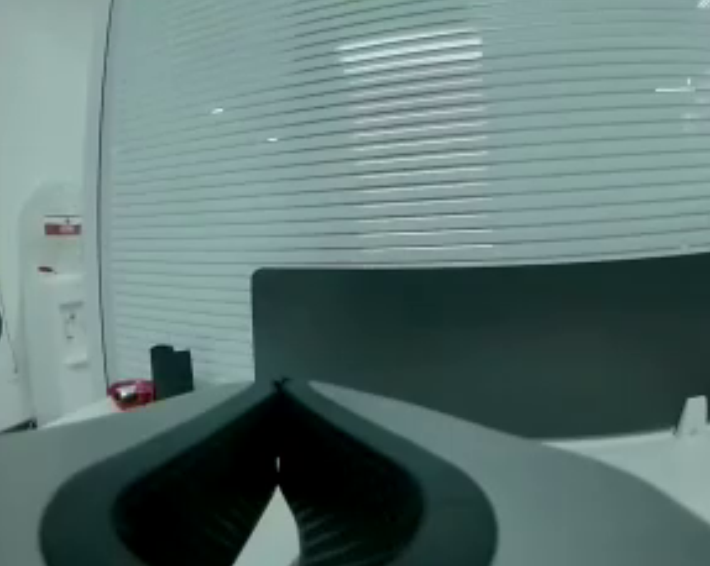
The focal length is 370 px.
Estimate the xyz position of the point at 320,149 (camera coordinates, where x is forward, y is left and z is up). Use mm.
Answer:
(530, 48, 198)

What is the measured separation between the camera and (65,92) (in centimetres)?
144.5

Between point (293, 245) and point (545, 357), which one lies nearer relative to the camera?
point (545, 357)

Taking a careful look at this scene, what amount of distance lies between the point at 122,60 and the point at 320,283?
62.0 centimetres

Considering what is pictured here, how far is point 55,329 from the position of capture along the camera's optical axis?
1.383 m

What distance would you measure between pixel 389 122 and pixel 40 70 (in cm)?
198.1

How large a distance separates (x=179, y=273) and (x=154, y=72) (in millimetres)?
394

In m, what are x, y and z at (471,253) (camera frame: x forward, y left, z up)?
(0.509, -0.158, 0.037)

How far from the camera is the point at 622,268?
43.4cm

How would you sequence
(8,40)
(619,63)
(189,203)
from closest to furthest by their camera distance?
(619,63) < (189,203) < (8,40)

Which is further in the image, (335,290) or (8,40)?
(8,40)

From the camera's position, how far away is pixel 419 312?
19.49 inches

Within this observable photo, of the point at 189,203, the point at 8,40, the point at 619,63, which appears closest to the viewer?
the point at 619,63

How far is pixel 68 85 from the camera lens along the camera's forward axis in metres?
1.450

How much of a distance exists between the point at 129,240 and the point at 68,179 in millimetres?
1444

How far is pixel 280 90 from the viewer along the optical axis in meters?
0.527

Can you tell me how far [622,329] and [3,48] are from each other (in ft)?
7.745

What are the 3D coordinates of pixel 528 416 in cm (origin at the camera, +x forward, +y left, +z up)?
(48.9, -22.8, -17.9)

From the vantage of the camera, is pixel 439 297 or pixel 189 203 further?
pixel 189 203

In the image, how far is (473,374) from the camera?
49.4 centimetres

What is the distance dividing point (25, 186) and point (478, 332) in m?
1.996

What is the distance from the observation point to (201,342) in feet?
2.039

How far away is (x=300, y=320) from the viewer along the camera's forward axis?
53.2 centimetres
